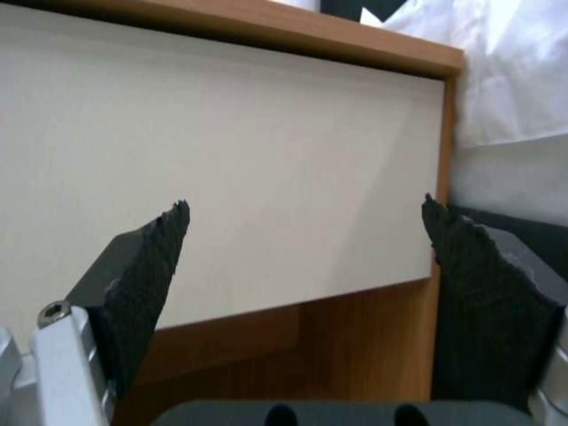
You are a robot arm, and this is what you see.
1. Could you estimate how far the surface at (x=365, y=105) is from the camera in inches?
9.6 in
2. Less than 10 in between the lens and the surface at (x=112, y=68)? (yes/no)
yes
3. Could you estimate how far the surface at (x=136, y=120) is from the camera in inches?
7.0 in
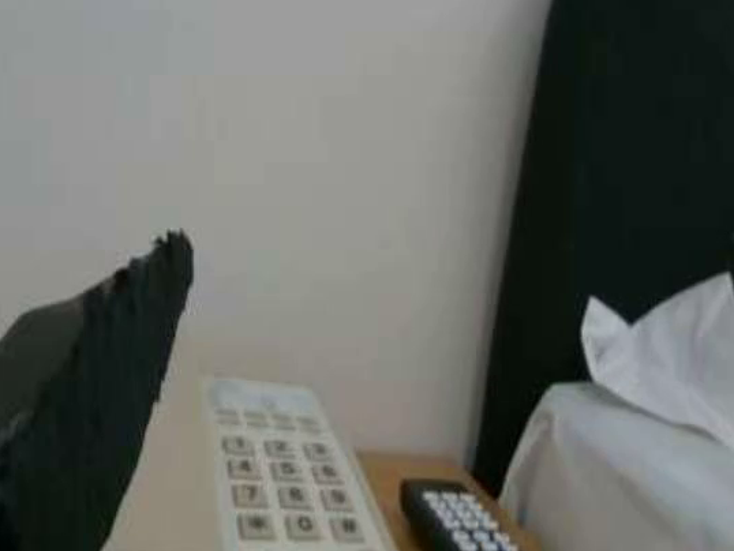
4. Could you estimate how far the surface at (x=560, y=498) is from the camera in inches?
19.6 in
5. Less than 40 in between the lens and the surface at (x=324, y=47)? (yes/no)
yes
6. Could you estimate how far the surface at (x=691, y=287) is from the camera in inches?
24.1 in
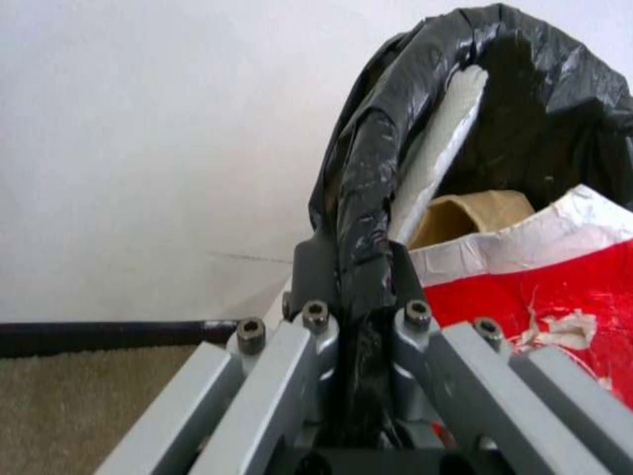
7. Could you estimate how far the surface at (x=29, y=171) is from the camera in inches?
9.9 in
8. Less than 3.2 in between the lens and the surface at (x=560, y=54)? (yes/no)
no
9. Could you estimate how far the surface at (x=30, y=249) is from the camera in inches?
12.1 in
